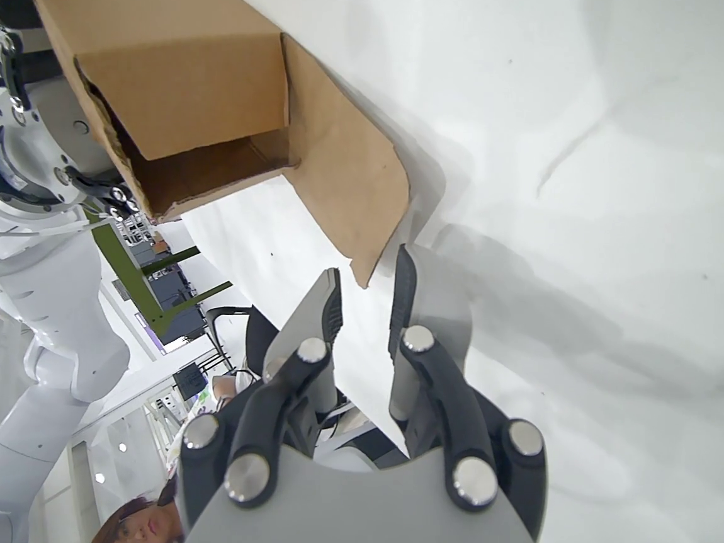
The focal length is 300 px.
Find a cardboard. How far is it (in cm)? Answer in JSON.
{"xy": [182, 81], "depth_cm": 11.2}
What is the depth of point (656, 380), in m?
0.081
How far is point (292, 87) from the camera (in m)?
0.139
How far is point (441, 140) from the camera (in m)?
0.098
